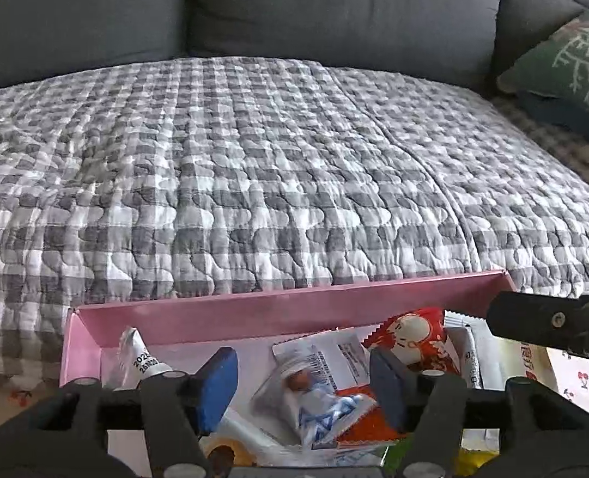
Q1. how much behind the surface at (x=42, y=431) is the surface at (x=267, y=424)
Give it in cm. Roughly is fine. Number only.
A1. 13

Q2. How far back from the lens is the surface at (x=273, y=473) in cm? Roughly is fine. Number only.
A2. 6

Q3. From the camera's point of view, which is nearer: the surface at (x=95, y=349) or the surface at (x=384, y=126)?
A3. surface at (x=95, y=349)

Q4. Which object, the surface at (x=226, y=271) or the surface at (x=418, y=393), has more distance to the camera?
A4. surface at (x=226, y=271)

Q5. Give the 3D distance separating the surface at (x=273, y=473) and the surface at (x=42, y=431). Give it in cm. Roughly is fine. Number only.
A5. 5

